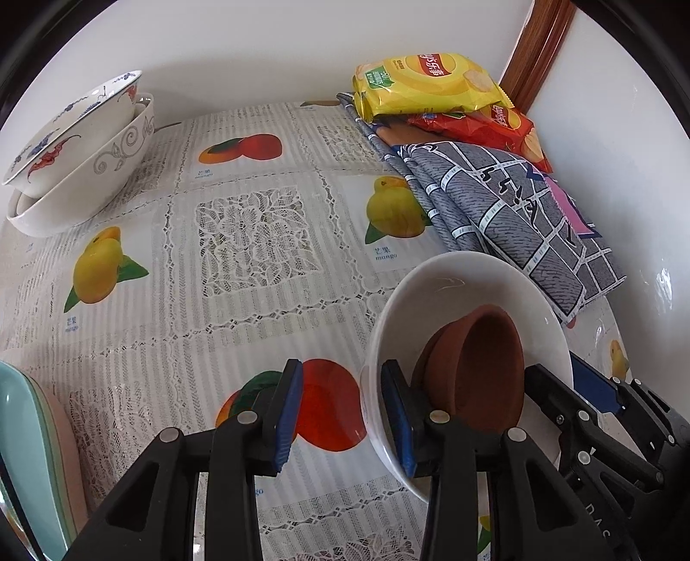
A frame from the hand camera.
Query: What's the distance from my viewpoint to the spot at (462, 283) (inches)?
Result: 5.0 inches.
Query: Depth reading at the spot at (503, 442) (inches)?
Result: 2.5 inches.
Query: What's the distance to the spot at (334, 259) from the camera position (inches)?
Result: 7.0 inches.
Query: The spot at (517, 200) vs the spot at (350, 452): how much deeper into the scene is the first (inches)?
Result: 2.8 inches.
Query: What depth does the camera see the spot at (276, 118) at (inches)?
Result: 10.0 inches.
Query: quick q: the spot at (309, 362) under 2.4 inches from the cam? Return a boolean.
Result: False
